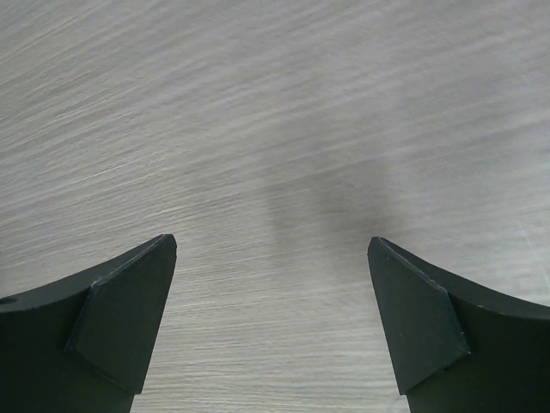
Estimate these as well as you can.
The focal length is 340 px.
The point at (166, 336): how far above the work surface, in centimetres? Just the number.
0.0
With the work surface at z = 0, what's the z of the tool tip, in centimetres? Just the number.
10.3
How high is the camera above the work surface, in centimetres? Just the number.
24.2
